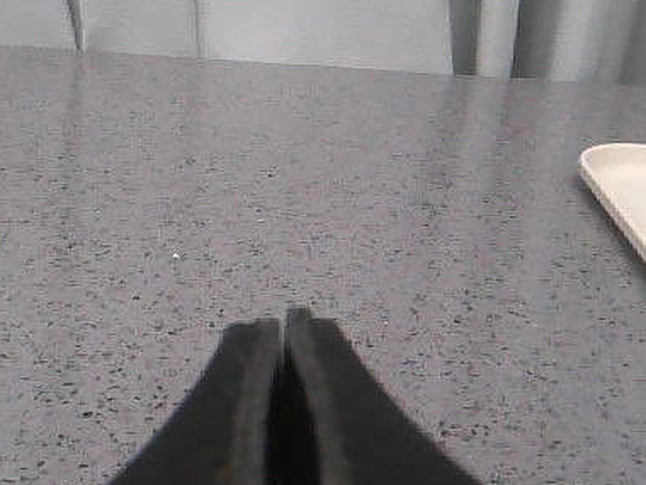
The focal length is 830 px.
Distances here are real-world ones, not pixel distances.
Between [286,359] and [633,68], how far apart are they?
0.626 m

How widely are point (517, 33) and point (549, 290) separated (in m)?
0.363

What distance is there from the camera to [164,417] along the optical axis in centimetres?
24.4

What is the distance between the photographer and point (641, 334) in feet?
1.006

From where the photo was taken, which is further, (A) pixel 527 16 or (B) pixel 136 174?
(A) pixel 527 16

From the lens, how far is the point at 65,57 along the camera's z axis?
58.8 cm

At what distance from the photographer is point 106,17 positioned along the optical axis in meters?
0.595

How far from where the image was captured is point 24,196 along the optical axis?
37.5 cm

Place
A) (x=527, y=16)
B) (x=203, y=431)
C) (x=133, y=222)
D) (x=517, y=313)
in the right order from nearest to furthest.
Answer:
1. (x=203, y=431)
2. (x=517, y=313)
3. (x=133, y=222)
4. (x=527, y=16)

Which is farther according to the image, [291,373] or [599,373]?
[599,373]

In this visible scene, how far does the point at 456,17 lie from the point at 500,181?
0.760 ft

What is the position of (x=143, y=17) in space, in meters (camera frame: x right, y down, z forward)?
(-0.131, -0.164, 0.595)

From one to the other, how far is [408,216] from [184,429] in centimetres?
30.2

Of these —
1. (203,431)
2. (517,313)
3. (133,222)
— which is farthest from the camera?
(133,222)

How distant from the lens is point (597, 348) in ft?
0.973

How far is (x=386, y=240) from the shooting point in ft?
1.183

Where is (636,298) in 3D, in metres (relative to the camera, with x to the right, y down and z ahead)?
(0.119, 0.021, 0.329)

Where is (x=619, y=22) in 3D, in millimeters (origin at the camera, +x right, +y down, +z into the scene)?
(227, -169, 645)

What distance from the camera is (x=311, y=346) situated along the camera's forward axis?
0.363 ft

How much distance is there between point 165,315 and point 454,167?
0.207 m

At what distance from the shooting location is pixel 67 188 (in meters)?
0.386

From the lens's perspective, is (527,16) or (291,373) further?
(527,16)

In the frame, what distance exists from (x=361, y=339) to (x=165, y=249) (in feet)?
0.314
